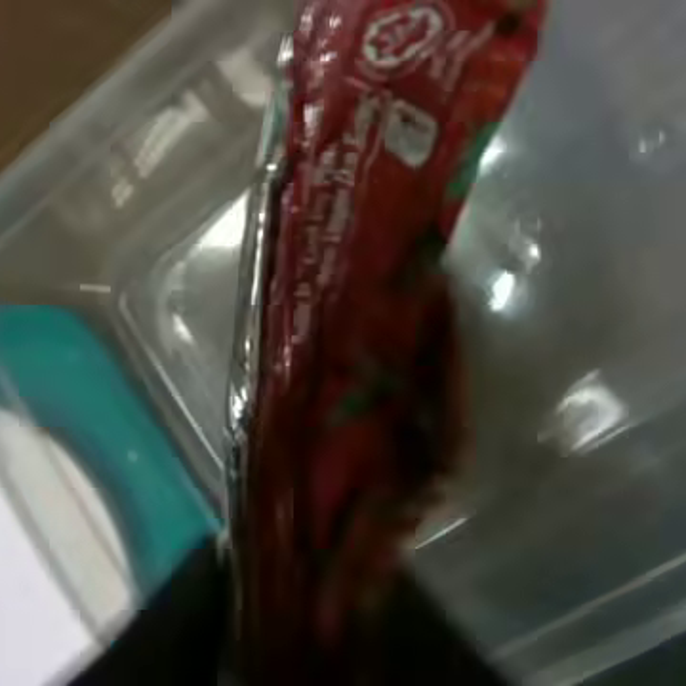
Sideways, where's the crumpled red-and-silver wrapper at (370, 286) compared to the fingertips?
11 mm right
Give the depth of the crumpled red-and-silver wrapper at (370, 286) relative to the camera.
~85 mm
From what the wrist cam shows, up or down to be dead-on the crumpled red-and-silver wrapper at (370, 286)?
up
